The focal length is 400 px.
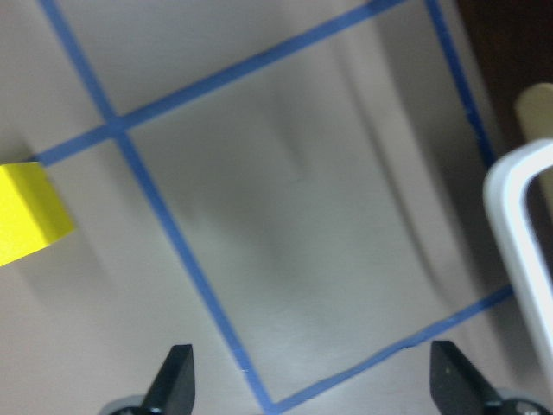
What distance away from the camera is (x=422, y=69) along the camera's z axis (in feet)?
0.97

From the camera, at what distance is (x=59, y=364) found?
0.948 feet

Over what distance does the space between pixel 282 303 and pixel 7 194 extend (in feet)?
0.63

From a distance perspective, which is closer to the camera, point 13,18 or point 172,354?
point 172,354

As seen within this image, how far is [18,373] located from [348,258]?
0.835 feet

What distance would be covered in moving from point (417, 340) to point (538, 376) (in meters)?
0.12

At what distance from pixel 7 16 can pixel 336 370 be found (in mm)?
340

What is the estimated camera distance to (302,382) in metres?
0.32

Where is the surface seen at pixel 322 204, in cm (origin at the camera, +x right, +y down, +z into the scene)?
(3.3, -0.3, 29.9)

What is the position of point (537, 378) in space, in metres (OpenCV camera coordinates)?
(0.224, 0.146, 0.345)

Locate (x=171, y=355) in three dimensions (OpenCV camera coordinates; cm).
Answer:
(-3.7, 5.0, 13.7)

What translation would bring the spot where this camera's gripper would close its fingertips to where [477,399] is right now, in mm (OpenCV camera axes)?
(43, -4, -49)

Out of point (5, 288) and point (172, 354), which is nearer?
point (172, 354)

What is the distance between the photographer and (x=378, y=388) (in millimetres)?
325

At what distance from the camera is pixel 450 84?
0.30m

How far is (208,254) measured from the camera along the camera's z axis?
29.2 cm

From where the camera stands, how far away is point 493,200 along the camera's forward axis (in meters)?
0.16

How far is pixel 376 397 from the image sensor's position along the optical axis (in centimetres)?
32.5

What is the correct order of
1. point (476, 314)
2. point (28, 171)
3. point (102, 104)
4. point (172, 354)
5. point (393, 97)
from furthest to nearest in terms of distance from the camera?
point (476, 314)
point (393, 97)
point (102, 104)
point (28, 171)
point (172, 354)

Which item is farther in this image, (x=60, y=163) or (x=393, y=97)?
(x=393, y=97)

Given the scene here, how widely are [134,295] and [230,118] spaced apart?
0.473 ft

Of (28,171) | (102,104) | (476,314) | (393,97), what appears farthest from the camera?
(476,314)

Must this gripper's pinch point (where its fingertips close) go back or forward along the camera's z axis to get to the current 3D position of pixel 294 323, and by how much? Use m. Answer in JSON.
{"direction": "forward", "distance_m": 0.148}

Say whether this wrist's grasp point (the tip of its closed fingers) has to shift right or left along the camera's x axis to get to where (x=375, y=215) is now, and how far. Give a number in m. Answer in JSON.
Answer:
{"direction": "right", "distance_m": 0.061}

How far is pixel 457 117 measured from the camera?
30.4 cm

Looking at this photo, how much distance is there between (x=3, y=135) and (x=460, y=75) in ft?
1.07

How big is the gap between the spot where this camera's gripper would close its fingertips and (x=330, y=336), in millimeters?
161
